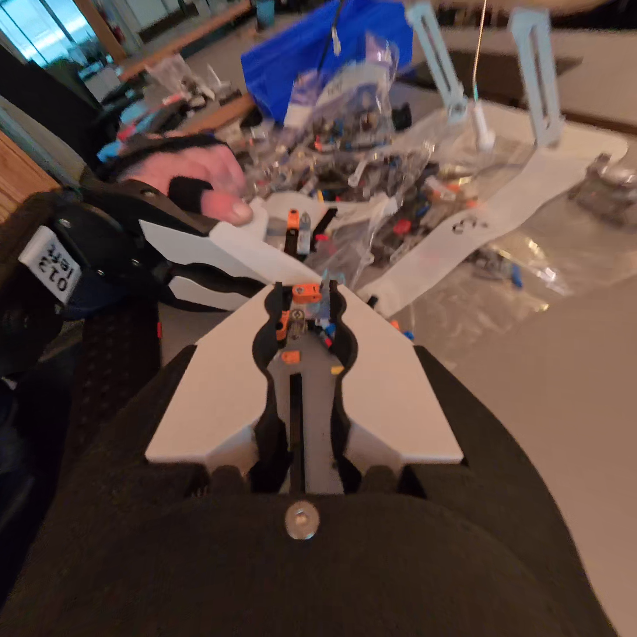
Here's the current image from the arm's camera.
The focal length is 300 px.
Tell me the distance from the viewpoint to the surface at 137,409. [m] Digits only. 0.07
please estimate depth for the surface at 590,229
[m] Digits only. 0.24
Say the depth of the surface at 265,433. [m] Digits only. 0.07
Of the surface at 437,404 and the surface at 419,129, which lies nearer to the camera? surface at 437,404
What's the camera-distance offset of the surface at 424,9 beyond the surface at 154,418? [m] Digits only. 0.22
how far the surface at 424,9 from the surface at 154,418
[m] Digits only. 0.42
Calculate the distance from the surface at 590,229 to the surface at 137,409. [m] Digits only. 0.31
